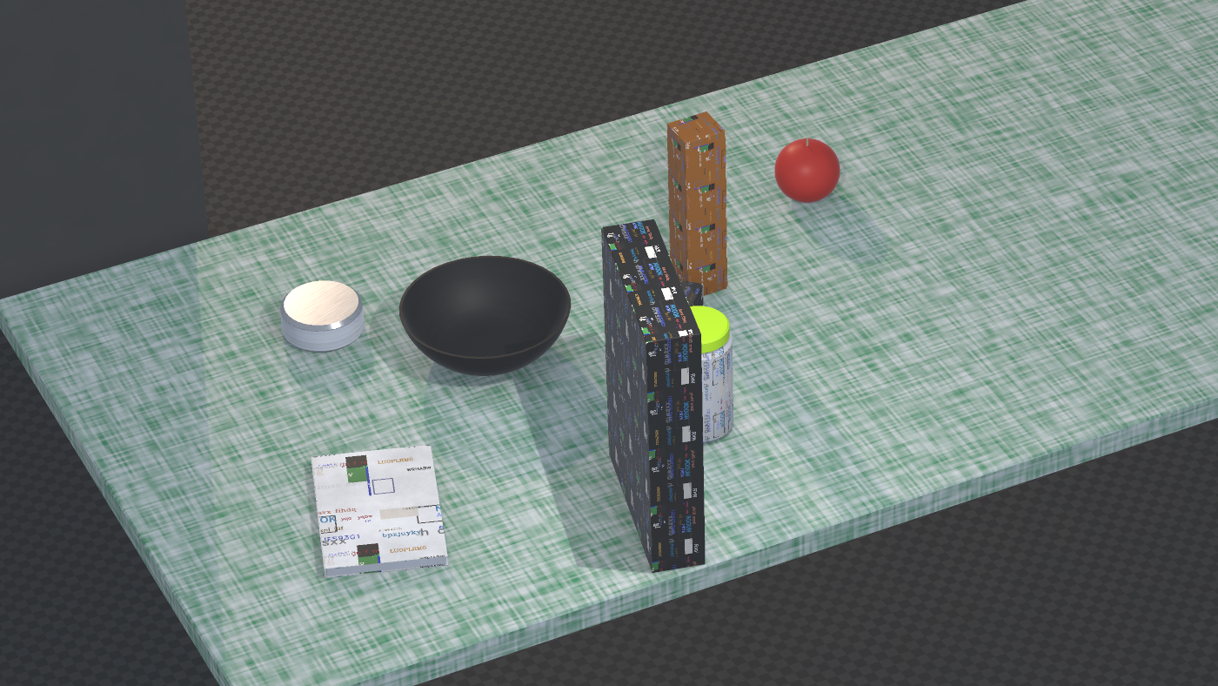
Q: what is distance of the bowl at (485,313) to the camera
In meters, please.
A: 4.47 m
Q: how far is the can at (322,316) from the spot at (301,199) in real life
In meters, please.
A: 1.50 m
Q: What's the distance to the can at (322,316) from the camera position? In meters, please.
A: 4.43 m
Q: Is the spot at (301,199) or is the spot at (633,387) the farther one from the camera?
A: The spot at (301,199)
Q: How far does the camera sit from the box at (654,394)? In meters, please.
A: 4.02 m
